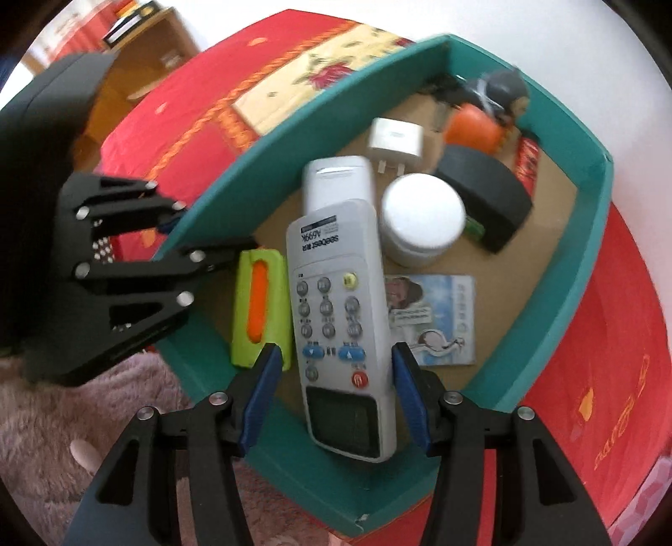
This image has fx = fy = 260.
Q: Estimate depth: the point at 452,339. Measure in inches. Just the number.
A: 7
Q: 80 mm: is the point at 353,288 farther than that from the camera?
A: yep
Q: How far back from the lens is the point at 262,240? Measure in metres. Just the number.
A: 0.20
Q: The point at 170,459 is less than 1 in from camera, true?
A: nope
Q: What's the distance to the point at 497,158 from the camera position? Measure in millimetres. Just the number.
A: 193
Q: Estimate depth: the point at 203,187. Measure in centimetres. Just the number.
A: 22
